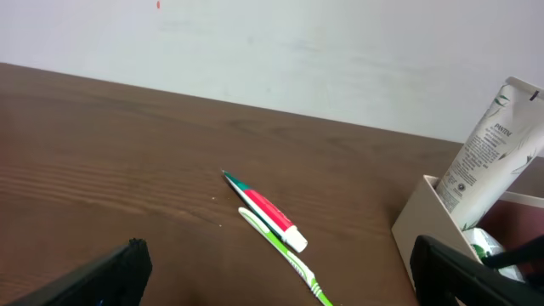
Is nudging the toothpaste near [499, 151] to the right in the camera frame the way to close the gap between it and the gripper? No
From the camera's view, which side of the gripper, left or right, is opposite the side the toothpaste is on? Left
